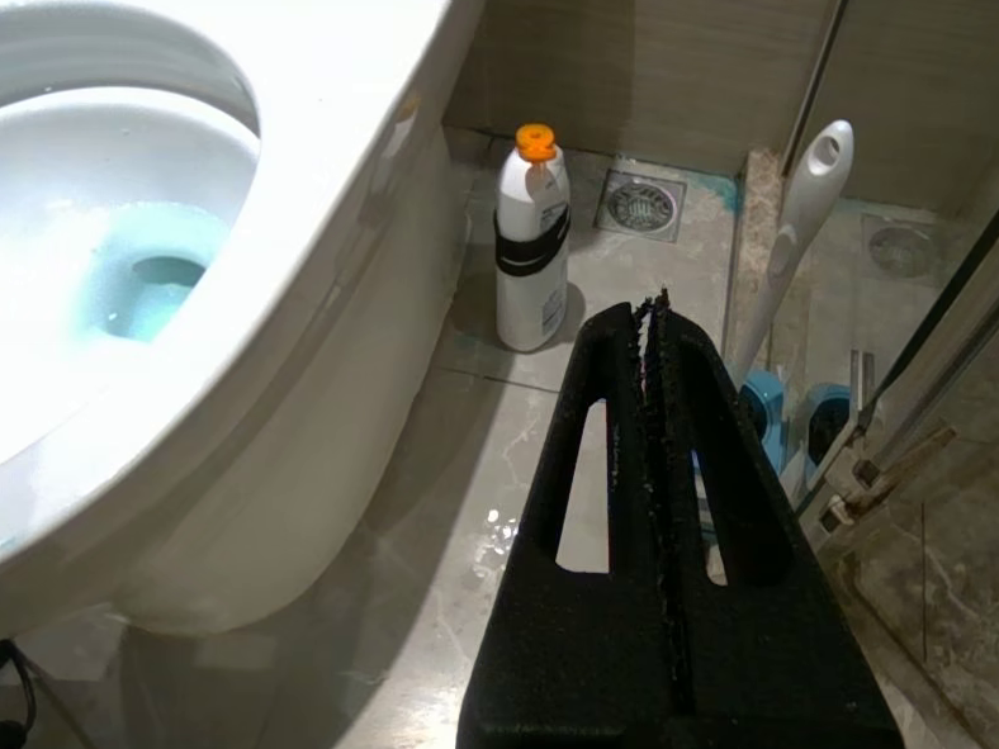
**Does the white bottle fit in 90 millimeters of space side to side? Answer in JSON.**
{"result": true}

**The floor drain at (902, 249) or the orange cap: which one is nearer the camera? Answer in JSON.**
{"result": "orange cap"}

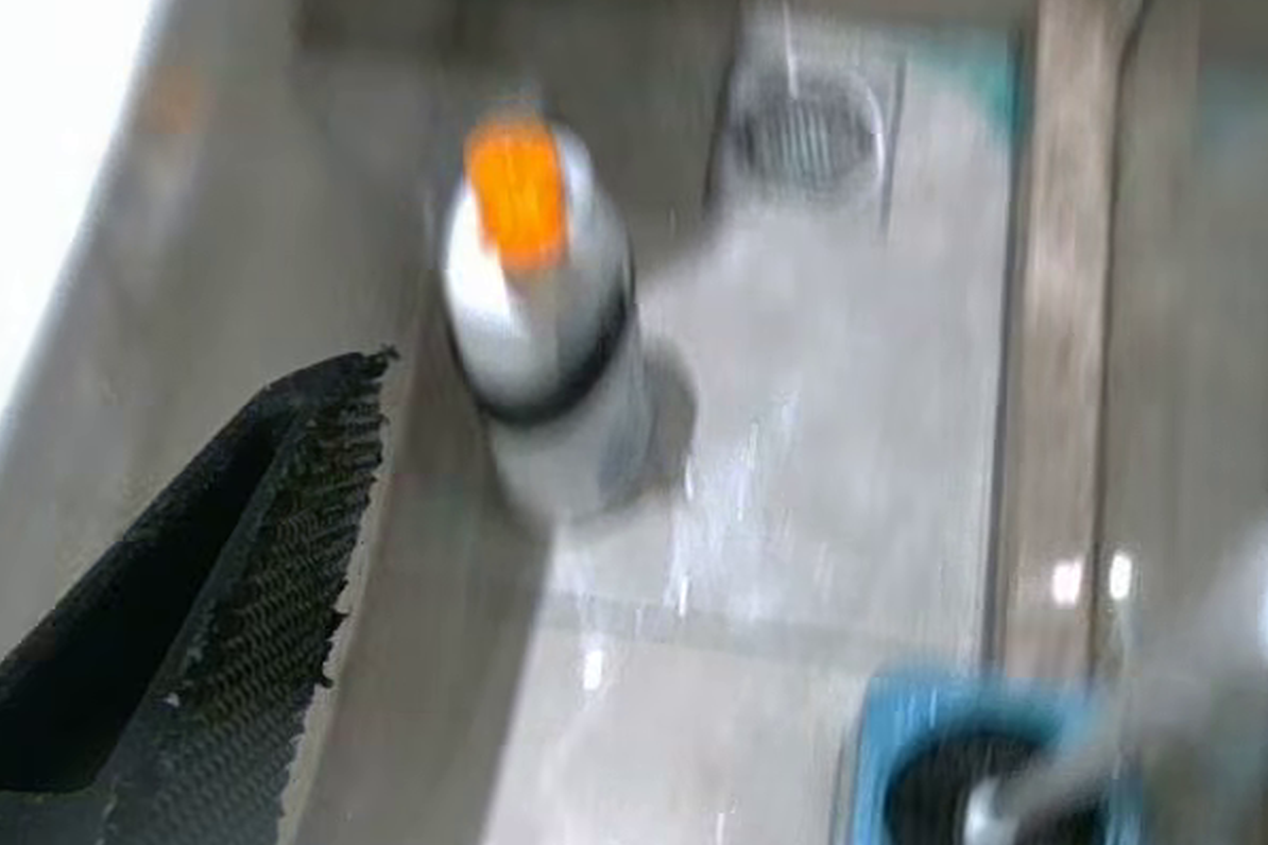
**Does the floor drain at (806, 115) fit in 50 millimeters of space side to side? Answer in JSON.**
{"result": false}

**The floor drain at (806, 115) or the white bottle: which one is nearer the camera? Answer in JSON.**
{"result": "white bottle"}

